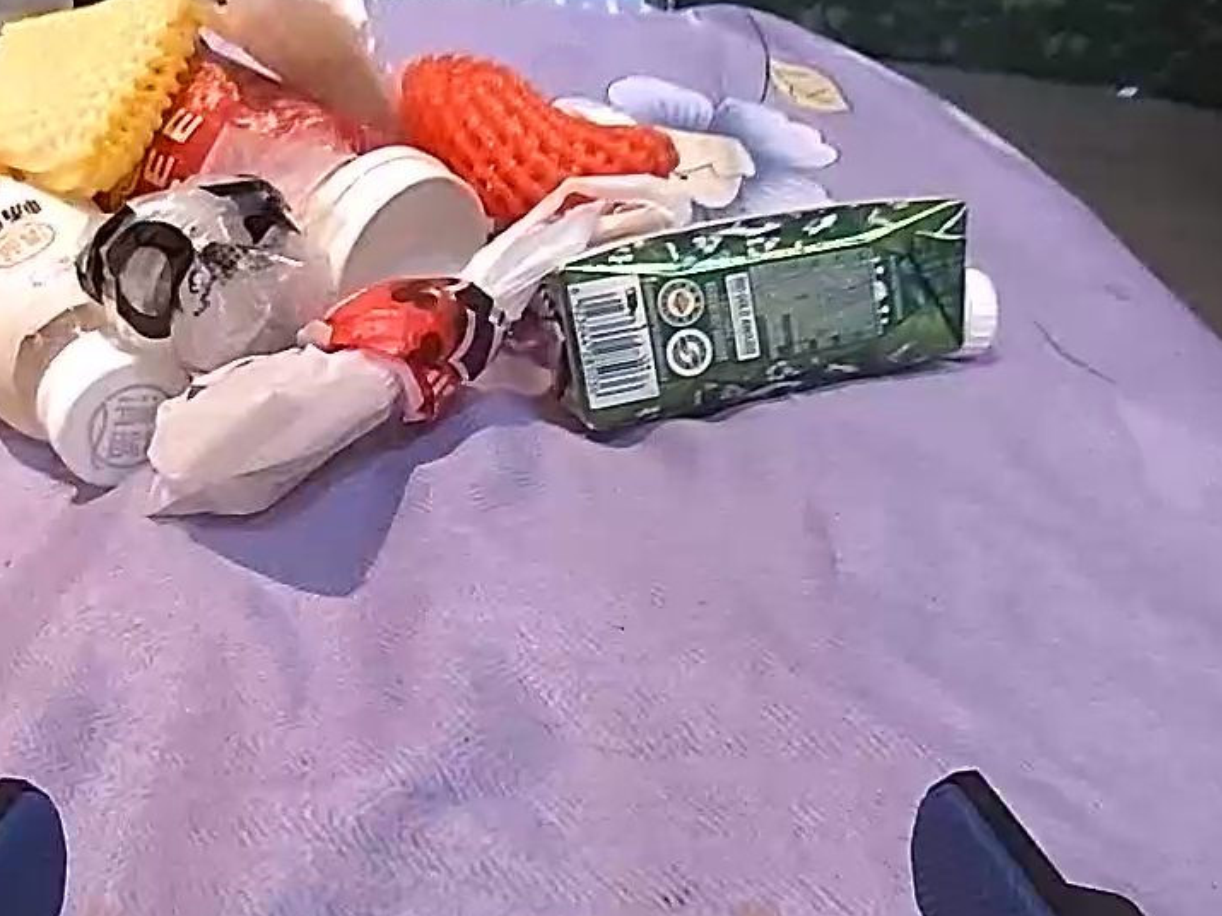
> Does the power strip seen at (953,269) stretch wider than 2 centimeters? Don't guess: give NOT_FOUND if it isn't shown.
NOT_FOUND
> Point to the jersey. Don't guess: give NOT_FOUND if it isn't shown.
NOT_FOUND
